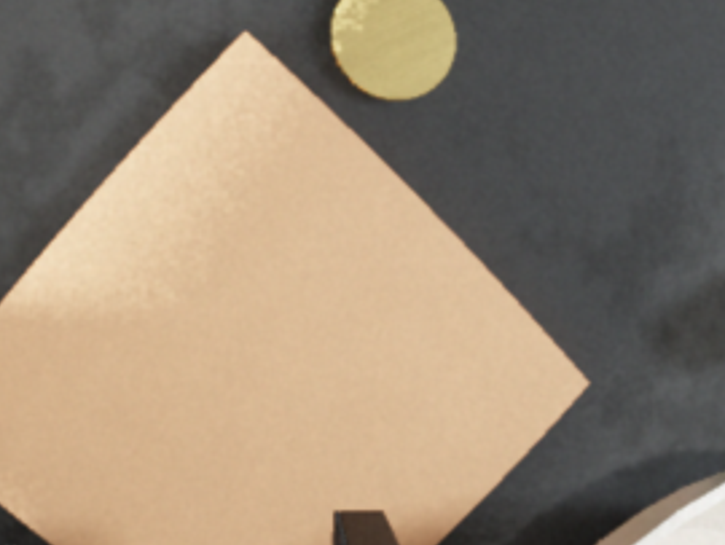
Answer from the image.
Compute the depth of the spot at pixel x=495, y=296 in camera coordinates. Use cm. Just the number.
14.8
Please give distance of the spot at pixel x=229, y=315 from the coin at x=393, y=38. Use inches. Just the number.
2.4
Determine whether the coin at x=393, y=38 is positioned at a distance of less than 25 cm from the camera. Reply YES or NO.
YES
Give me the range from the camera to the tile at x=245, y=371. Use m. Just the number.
0.139
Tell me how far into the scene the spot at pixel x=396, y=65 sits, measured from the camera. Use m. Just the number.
0.140
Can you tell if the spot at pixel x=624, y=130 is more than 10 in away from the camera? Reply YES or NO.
NO
